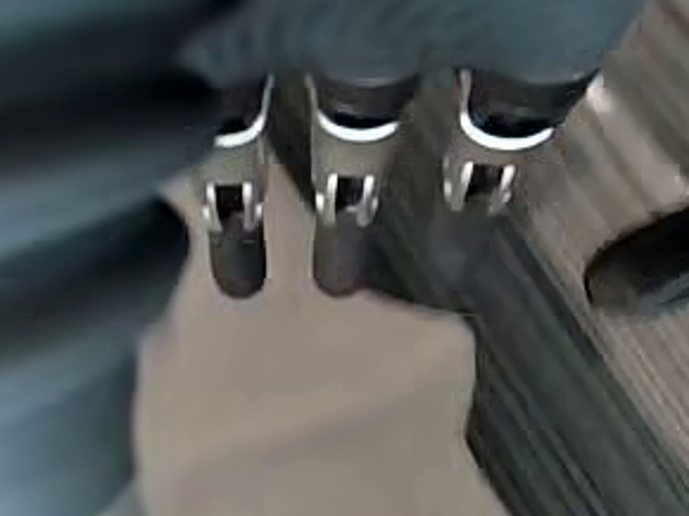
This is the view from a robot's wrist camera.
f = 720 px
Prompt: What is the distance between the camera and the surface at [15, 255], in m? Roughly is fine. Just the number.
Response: 0.06

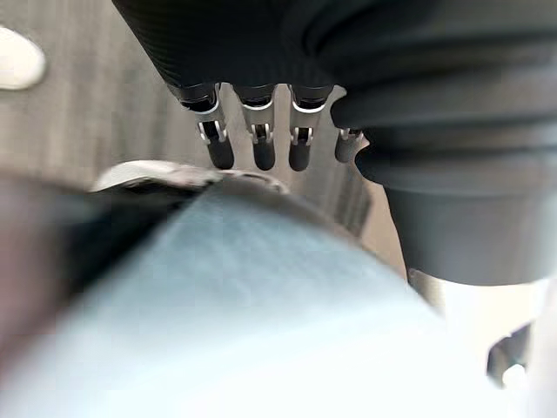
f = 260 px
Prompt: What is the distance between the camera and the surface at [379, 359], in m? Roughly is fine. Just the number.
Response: 0.07

